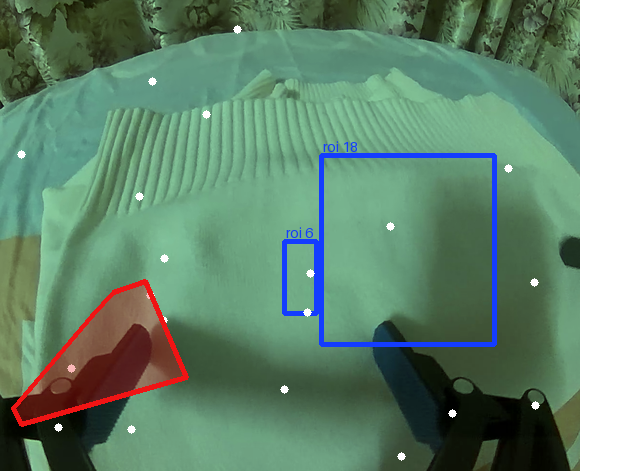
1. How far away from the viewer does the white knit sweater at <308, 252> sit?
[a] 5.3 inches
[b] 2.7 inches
a
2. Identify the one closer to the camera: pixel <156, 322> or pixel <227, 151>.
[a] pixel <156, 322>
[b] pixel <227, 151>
a
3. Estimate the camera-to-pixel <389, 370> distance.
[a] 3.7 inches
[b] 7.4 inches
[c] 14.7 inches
a
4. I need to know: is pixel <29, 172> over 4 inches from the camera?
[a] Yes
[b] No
a
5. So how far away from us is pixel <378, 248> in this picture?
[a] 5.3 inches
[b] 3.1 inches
a
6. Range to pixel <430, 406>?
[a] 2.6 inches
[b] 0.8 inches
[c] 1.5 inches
a
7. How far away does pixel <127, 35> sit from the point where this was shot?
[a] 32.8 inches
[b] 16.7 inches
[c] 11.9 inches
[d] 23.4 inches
b
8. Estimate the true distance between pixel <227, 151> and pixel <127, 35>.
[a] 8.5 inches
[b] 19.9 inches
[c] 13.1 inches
b
